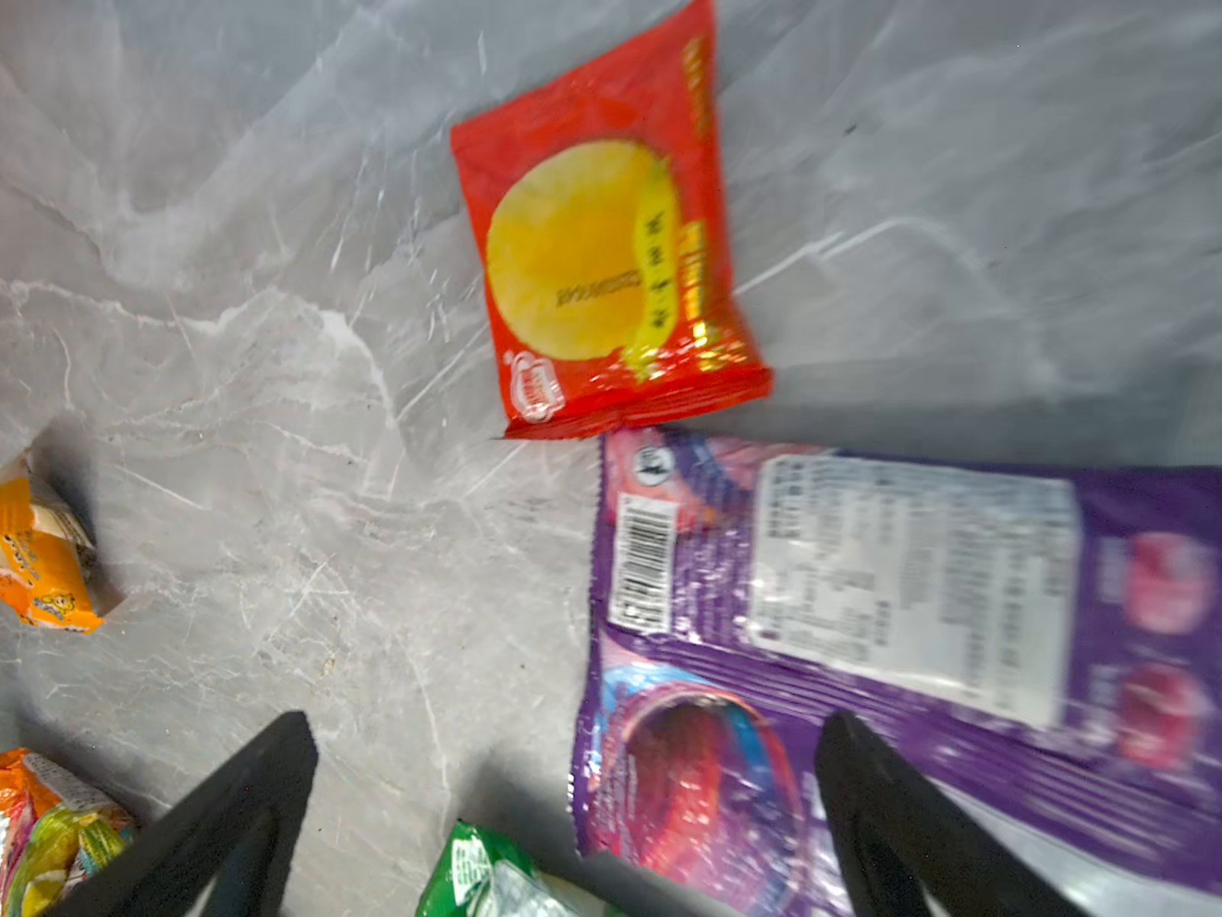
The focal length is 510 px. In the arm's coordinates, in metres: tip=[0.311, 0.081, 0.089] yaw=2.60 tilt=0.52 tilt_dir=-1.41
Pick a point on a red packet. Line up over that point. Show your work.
Red packet: at (588, 166)
Going straight down, the gripper lands at: (639, 617)
Gap right in the picture ~ -0.018 m
Gap up in the picture ~ 0.122 m
Picture right, in the arm's axes = (cos(yaw), sin(yaw)) = (cos(2.60), sin(2.60)) = (-0.857, 0.516)
Picture up, in the arm's axes = (-sin(yaw), cos(yaw)) = (-0.516, -0.857)
Move = gap right * picture right + gap up * picture up = -0.018 * (-0.857, 0.516) + 0.122 * (-0.516, -0.857) = (-0.048, -0.114) m
Goal = tip + move = (0.311, 0.081) + (-0.048, -0.114) = (0.263, -0.033) m
Length of the move = sqrt((-0.048)**2 + (-0.114)**2) = 0.124 m
Lined up already (within 0.02 m)? 0.124 >= 0.02, so no
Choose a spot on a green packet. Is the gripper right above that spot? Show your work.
Green packet: at (486, 880)
Going straight down, the gripper lands at: (639, 617)
Gap right in the picture ~ -0.049 m
Gap up in the picture ~ -0.089 m
Picture right, in the arm's axes = (cos(yaw), sin(yaw)) = (cos(2.60), sin(2.60)) = (-0.857, 0.516)
Picture up, in the arm's axes = (-sin(yaw), cos(yaw)) = (-0.516, -0.857)
Move = gap right * picture right + gap up * picture up = -0.049 * (-0.857, 0.516) + (-0.089) * (-0.516, -0.857) = (0.088, 0.051) m
Goal = tip + move = (0.311, 0.081) + (0.088, 0.051) = (0.399, 0.132) m
Length of the move = sqrt(0.088**2 + 0.051**2) = 0.102 m
Lined up (within 0.02 m)? 0.102 >= 0.02, so no
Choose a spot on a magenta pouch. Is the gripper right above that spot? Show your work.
Magenta pouch: at (1046, 625)
Going straight down, the gripper lands at: (639, 617)
Gap right in the picture ~ 0.087 m
Gap up in the picture ~ 0.016 m
Picture right, in the arm's axes = (cos(yaw), sin(yaw)) = (cos(2.60), sin(2.60)) = (-0.857, 0.516)
Picture up, in the arm's axes = (-sin(yaw), cos(yaw)) = (-0.516, -0.857)
Move = gap right * picture right + gap up * picture up = 0.087 * (-0.857, 0.516) + 0.016 * (-0.516, -0.857) = (-0.083, 0.031) m
Goal = tip + move = (0.311, 0.081) + (-0.083, 0.031) = (0.228, 0.112) m
Length of the move = sqrt((-0.083)**2 + 0.031**2) = 0.089 m
Lined up (within 0.02 m)? 0.089 >= 0.02, so no
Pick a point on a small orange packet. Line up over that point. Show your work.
Small orange packet: at (17, 529)
Going straight down, the gripper lands at: (639, 617)
Gap right in the picture ~ -0.285 m
Gap up in the picture ~ 0.004 m
Picture right, in the arm's axes = (cos(yaw), sin(yaw)) = (cos(2.60), sin(2.60)) = (-0.857, 0.516)
Picture up, in the arm's axes = (-sin(yaw), cos(yaw)) = (-0.516, -0.857)
Move = gap right * picture right + gap up * picture up = -0.285 * (-0.857, 0.516) + 0.004 * (-0.516, -0.857) = (0.242, -0.150) m
Goal = tip + move = (0.311, 0.081) + (0.242, -0.150) = (0.553, -0.069) m
Length of the move = sqrt(0.242**2 + (-0.150)**2) = 0.285 m
Lined up already (within 0.02 m)? 0.285 >= 0.02, so no
